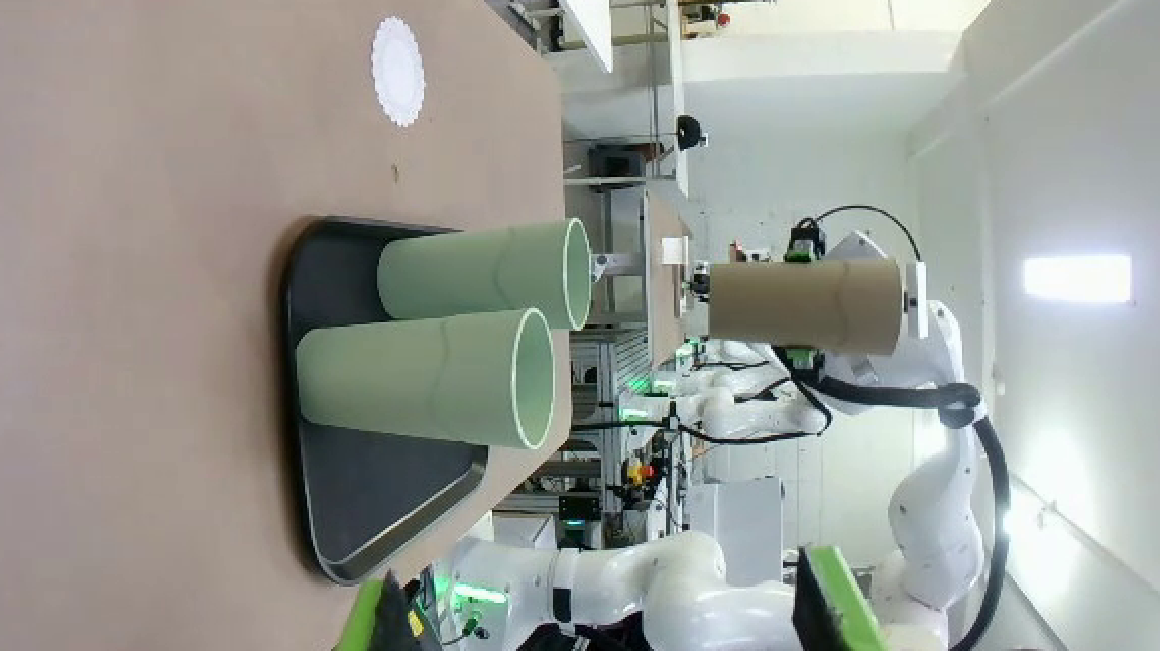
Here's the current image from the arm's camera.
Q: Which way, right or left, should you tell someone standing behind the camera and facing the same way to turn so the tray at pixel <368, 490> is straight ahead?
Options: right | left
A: left
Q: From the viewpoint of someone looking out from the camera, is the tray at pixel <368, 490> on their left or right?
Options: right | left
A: left
